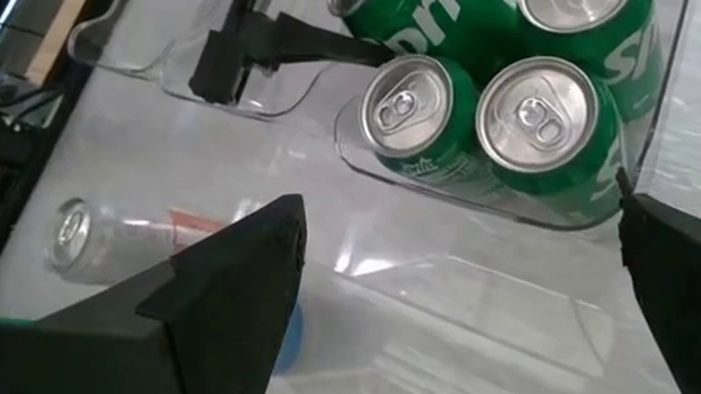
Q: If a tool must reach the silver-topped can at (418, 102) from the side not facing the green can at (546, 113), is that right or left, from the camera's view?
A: left
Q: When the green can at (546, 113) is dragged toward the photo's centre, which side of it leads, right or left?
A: left
